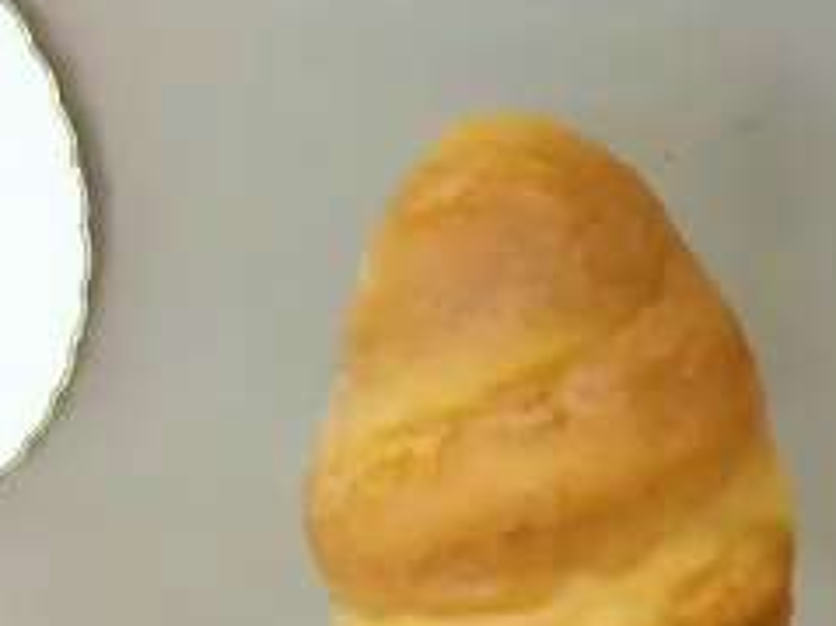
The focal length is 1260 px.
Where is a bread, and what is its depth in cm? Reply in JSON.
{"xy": [547, 508], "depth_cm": 10.0}
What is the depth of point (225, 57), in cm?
36.7
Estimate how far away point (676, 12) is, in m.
0.350
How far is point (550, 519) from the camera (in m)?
0.100
